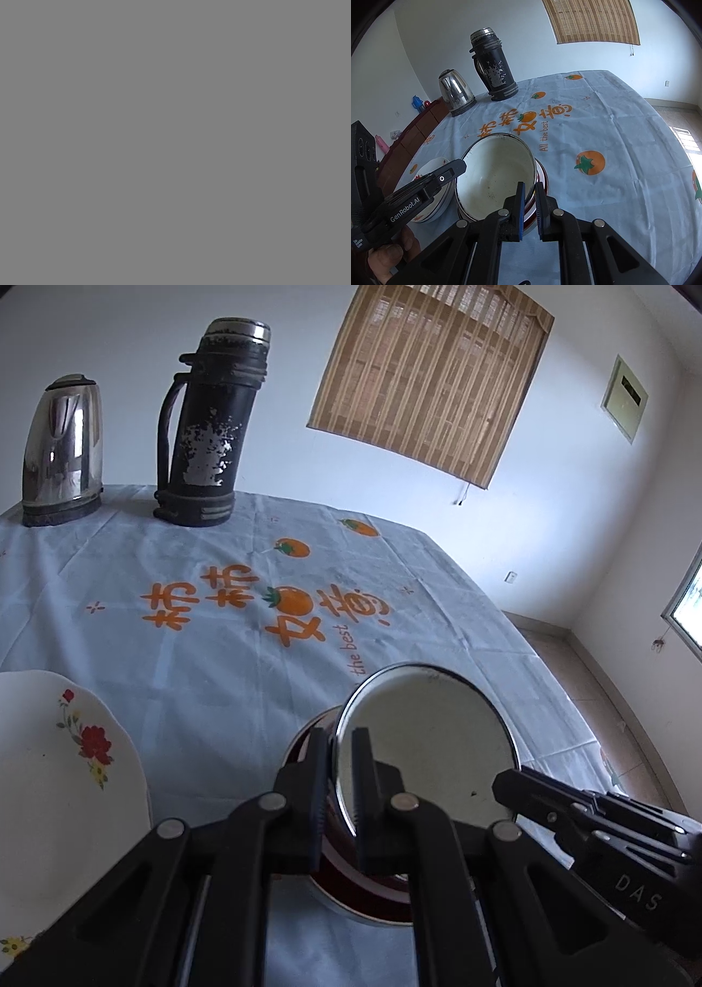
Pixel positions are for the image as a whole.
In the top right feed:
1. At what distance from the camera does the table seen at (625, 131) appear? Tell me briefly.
Maybe 0.232 metres.
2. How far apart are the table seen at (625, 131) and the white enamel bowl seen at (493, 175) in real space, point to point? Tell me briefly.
It comes to 0.271 metres.
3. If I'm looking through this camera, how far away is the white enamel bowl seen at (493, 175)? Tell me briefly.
Maybe 0.172 metres.
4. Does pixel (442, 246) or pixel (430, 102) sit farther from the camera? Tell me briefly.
Pixel (430, 102) is further.
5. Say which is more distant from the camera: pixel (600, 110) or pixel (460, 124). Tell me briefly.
The more distant is pixel (460, 124).
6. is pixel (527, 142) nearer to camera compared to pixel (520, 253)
No
